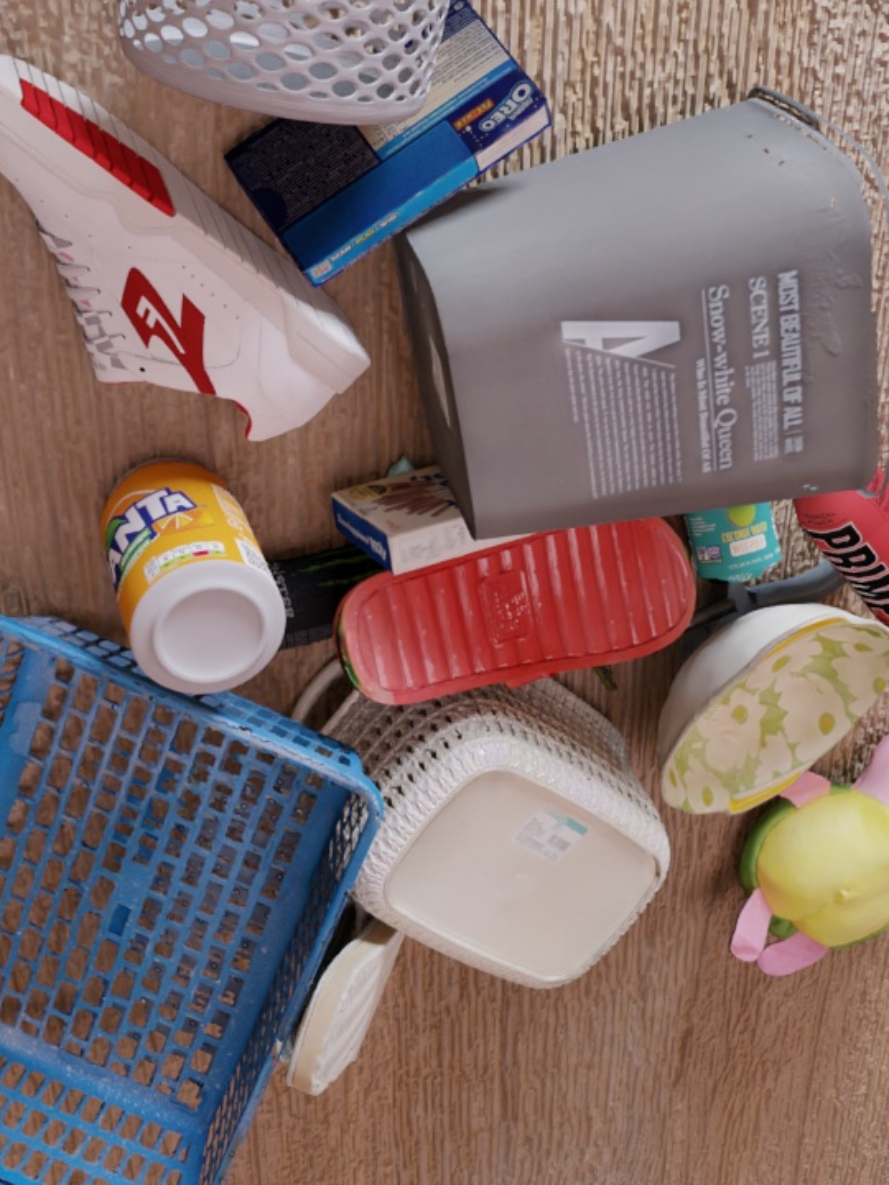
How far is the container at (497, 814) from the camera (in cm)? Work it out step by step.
Edges: (361, 868), (670, 868)
Actual size parallel to the image plane ~ 19.9 cm
Size in pixels = 670 - 361 = 309 px
Focal length ~ 1510 px
Depth = focal length * actual size / size in pixels = 1510 * 19.9 / 309 = 97.2 cm
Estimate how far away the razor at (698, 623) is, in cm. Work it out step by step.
Edges: (600, 682), (735, 599)
Actual size parallel to the image plane ~ 10.6 cm
Size in pixels = sqrt((735 - 600)**2 + (682 - 599)**2) = 158 px
Depth = focal length * actual size / size in pixels = 1510 * 10.6 / 158 = 101.3 cm
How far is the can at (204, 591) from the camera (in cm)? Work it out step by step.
Edges: (140, 464), (234, 688)
Actual size parallel to the image plane ~ 13.0 cm
Size in pixels = sqrt((234 - 140)**2 + (688 - 464)**2) = 243 px
Depth = focal length * actual size / size in pixels = 1510 * 13.0 / 243 = 80.8 cm
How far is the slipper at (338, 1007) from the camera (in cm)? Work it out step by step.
Edges: (376, 919), (304, 1094)
Actual size parallel to the image plane ~ 12.0 cm
Size in pixels = sqrt((376 - 304)**2 + (1094 - 919)**2) = 189 px
Depth = focal length * actual size / size in pixels = 1510 * 12.0 / 189 = 95.9 cm
